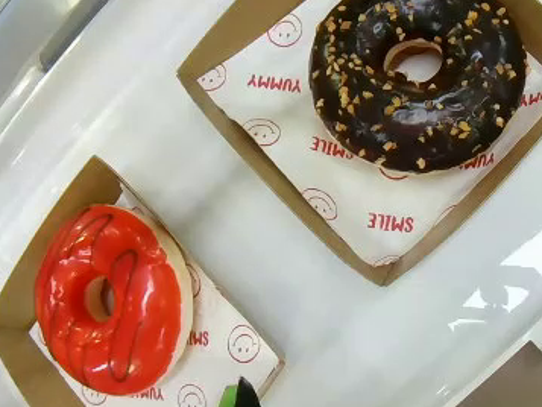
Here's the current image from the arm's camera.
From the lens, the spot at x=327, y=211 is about 25 centimetres away.
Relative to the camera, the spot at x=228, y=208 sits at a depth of 27 centimetres.
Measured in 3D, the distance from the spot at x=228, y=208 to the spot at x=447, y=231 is 10 centimetres.
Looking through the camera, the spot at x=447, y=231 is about 23 centimetres away.
